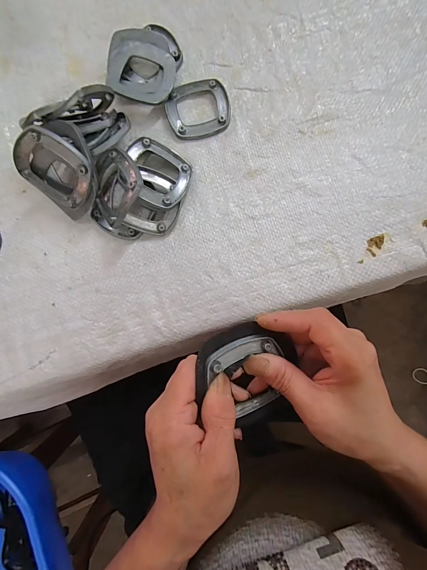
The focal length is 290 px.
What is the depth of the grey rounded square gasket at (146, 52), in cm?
27.6
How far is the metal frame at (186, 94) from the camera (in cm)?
28.4
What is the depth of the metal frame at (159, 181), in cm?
26.3
